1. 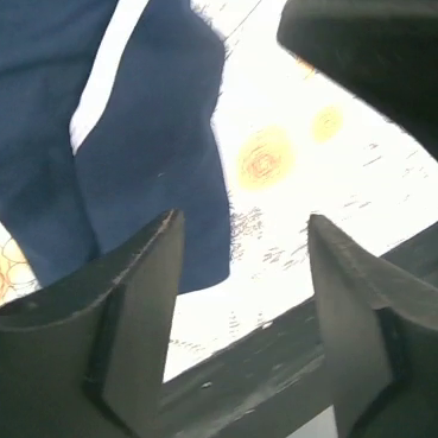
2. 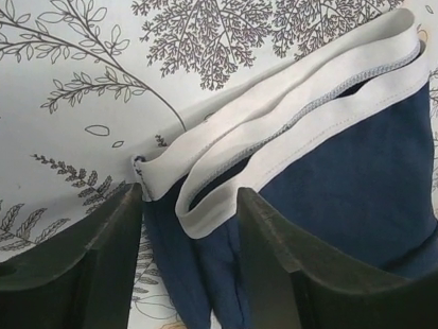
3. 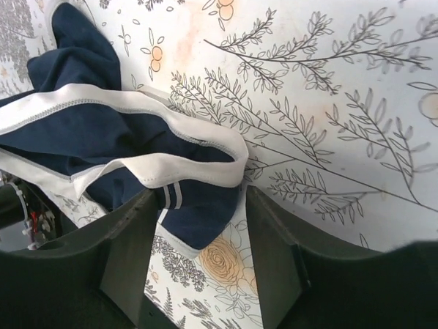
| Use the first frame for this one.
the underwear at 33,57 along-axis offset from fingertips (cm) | 4.5 |
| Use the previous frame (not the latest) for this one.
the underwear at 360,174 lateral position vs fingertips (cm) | right by 8.1 |
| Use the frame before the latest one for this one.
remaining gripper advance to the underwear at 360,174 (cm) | 3.5 |
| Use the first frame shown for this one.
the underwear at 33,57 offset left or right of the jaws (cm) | left by 7.0 |
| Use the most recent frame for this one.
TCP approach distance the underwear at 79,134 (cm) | 3.5 |
